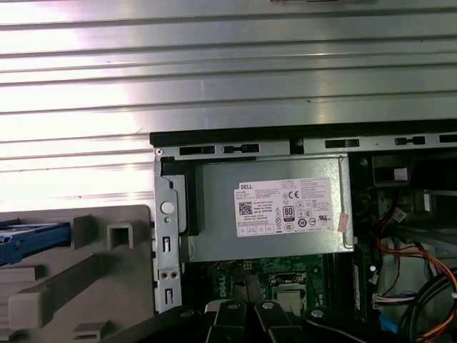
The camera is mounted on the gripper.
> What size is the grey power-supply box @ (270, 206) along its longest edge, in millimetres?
117 millimetres.
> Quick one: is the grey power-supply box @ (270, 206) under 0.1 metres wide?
Yes.
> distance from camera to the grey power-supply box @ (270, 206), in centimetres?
22.3 centimetres.
